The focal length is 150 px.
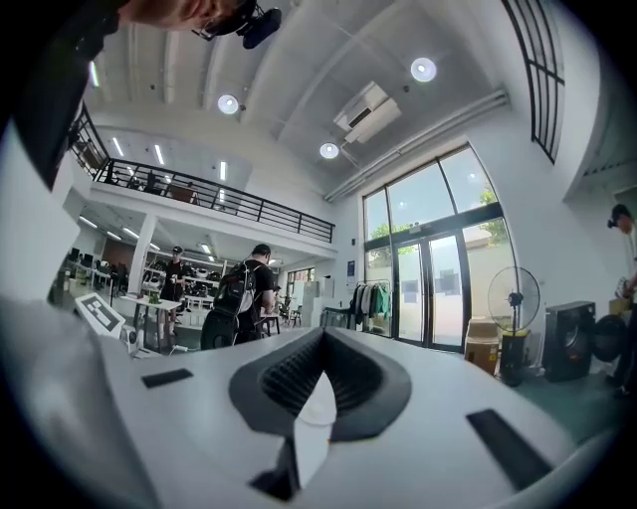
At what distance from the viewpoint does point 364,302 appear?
3.533 m

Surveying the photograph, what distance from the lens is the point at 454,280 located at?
247.1cm

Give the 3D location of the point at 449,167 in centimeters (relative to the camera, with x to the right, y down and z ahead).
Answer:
(313.1, -209.9, 274.1)

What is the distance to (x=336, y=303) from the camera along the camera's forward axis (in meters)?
4.693

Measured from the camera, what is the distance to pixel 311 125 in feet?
13.003

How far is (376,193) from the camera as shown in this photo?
467.4cm

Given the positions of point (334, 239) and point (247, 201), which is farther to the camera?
point (334, 239)

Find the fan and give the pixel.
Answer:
(513, 298)

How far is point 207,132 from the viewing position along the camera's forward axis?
3422 mm

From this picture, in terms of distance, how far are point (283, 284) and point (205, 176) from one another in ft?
19.370

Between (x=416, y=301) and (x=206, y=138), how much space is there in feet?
25.029

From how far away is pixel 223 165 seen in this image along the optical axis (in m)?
4.547

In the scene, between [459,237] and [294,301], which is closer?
[459,237]

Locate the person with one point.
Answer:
(243, 296)

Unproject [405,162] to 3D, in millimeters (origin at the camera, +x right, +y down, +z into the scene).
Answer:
(2309, -2494, 3479)

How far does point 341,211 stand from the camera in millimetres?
5467

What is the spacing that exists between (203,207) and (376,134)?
518.9 centimetres

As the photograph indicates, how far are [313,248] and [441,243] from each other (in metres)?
3.487

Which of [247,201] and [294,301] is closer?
[247,201]
